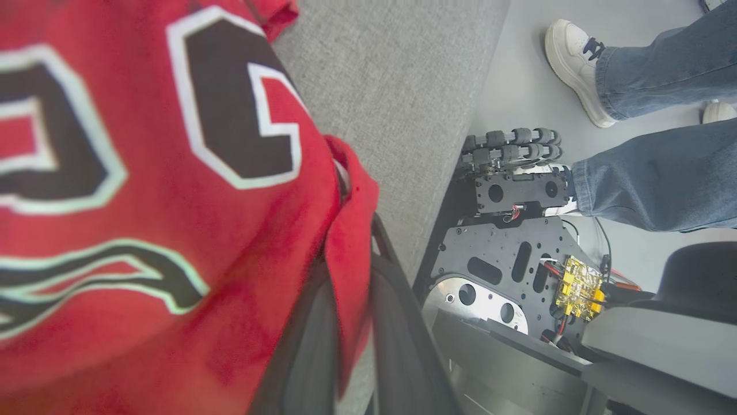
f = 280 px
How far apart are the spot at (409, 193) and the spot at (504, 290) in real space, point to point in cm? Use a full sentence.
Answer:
As the crow flies, the spot at (409, 193) to the spot at (504, 290) is 34.6 cm.
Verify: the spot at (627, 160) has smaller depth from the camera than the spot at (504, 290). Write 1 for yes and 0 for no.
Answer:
0
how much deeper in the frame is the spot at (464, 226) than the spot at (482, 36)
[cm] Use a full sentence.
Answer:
How much farther the spot at (464, 226) is than the spot at (482, 36) from the camera: 24.2 cm.
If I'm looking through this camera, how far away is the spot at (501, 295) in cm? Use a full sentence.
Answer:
From the viewpoint of this photo, the spot at (501, 295) is 40.4 cm away.
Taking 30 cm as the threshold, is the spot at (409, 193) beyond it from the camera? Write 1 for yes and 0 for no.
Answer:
0
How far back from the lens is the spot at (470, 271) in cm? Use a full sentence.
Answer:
The camera is separated from the spot at (470, 271) by 39.6 cm.
